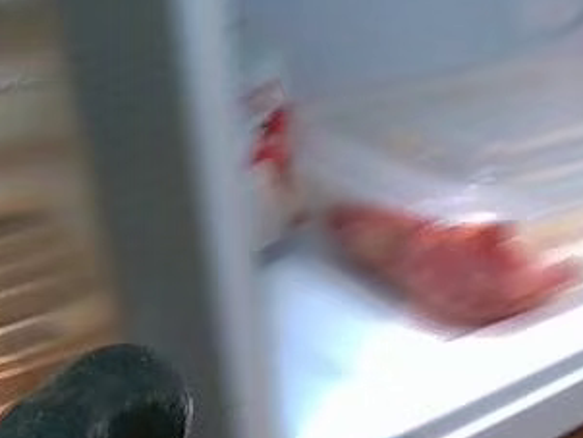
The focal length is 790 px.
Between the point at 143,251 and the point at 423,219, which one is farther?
the point at 423,219

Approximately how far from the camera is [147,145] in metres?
0.153

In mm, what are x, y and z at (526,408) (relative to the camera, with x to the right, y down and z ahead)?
(72, 58, 230)

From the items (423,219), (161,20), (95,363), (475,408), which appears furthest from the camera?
(423,219)

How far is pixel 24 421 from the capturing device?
0.238 feet

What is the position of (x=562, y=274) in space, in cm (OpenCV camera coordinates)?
(9.5, 2.0, 26.7)

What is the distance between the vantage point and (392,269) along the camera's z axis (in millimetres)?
283

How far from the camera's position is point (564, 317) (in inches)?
10.28

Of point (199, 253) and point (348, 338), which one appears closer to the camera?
point (199, 253)

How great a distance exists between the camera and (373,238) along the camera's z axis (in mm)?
285

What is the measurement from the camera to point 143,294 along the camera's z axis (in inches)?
6.36

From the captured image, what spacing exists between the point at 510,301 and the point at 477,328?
0.049 ft

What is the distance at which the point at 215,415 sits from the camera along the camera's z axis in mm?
177

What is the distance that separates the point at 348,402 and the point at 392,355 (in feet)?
0.092

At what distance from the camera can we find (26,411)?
0.075m

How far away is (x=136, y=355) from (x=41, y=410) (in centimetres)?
1.9

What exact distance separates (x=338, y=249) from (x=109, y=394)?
0.750 feet

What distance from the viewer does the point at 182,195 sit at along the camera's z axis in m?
0.159

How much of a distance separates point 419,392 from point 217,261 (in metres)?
0.094

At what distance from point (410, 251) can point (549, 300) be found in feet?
0.170

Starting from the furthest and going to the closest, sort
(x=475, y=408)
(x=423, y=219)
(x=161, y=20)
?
1. (x=423, y=219)
2. (x=475, y=408)
3. (x=161, y=20)

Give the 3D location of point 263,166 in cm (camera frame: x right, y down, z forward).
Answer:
(-1.0, -1.9, 29.9)

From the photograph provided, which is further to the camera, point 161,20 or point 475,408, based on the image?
point 475,408
